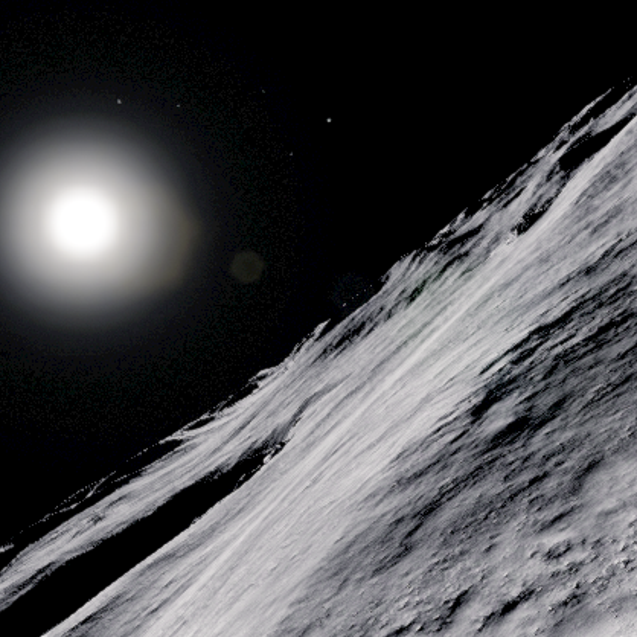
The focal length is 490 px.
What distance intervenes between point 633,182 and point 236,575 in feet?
172

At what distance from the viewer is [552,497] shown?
10.5m

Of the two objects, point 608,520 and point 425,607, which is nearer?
point 608,520

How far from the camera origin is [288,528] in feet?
74.6

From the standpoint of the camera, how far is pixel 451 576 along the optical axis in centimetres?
991

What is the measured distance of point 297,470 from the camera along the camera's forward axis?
55.7 meters

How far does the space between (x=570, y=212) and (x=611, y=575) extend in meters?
66.8

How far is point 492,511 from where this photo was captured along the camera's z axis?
11.3m

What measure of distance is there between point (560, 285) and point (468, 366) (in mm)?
9651

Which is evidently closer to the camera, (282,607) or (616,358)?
(282,607)

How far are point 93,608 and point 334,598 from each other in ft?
208

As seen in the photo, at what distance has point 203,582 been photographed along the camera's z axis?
33101 mm

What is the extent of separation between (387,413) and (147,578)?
151 ft

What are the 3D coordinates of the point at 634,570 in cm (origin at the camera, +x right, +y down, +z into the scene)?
(437, 346, 736)

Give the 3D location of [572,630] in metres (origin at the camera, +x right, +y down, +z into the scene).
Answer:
(3.33, 4.09, 7.04)

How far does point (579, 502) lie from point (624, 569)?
2321mm

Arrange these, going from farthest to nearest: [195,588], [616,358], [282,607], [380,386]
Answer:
[380,386] → [195,588] → [616,358] → [282,607]

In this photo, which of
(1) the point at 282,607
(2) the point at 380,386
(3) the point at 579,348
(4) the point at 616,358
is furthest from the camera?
(2) the point at 380,386

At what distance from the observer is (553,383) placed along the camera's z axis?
16.4 m

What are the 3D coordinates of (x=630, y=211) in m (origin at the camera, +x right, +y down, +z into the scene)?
(23.92, -8.46, 38.44)

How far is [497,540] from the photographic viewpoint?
10179 millimetres

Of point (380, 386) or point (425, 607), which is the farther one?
point (380, 386)

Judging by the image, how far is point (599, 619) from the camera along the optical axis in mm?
6939
